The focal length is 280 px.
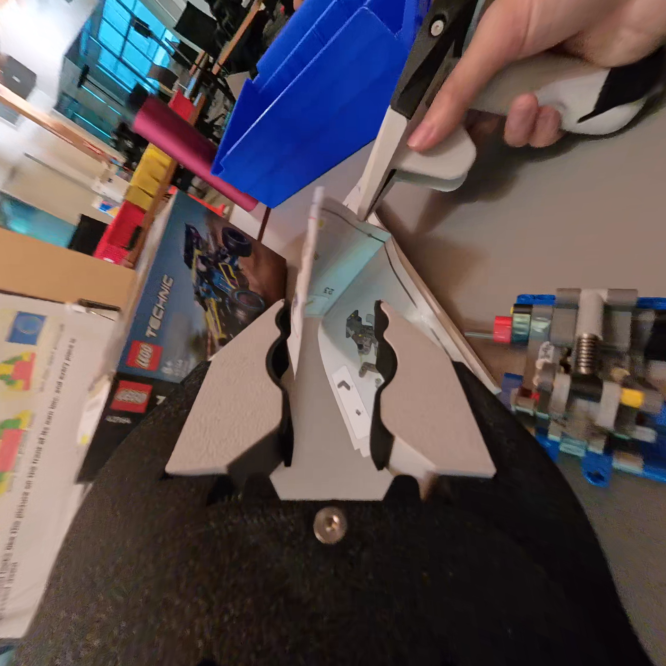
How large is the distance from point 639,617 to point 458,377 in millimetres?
118

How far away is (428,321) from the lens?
189 mm

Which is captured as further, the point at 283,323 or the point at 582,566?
the point at 283,323

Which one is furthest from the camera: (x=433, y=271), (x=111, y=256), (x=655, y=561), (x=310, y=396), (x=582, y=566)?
(x=111, y=256)

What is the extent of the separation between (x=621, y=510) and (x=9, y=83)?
7762 mm

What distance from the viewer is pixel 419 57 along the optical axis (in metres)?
0.147

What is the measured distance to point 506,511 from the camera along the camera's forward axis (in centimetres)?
5.6

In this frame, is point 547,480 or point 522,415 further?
point 522,415

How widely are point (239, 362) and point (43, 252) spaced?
345mm

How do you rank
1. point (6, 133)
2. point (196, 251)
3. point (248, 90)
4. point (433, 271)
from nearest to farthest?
1. point (433, 271)
2. point (196, 251)
3. point (248, 90)
4. point (6, 133)

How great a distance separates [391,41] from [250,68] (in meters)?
3.377

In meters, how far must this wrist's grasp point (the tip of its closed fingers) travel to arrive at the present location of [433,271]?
0.105

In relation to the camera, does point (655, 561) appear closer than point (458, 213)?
Yes

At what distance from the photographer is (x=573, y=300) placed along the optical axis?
11.6 centimetres

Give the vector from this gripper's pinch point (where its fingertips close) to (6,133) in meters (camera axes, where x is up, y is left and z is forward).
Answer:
(3.284, 5.391, 4.465)

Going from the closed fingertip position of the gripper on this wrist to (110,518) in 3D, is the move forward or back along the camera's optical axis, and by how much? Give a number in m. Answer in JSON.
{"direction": "back", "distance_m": 0.098}

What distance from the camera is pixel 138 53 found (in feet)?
15.989

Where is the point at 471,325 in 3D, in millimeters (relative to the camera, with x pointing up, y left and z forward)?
(5, -90, 181)

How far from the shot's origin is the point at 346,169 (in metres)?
0.352

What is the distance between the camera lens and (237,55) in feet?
8.294

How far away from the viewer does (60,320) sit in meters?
0.282

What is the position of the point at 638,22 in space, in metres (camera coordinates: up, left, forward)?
(0.137, -0.135, 0.124)

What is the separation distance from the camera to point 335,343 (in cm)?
24.5

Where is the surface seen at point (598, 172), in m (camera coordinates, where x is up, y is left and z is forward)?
(0.093, -0.154, 0.162)

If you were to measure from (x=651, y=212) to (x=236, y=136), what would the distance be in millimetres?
497

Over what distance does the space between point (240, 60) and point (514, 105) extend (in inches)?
139.21

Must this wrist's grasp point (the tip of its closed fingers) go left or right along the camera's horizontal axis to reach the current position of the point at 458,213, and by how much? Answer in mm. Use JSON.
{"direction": "right", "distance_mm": 98}
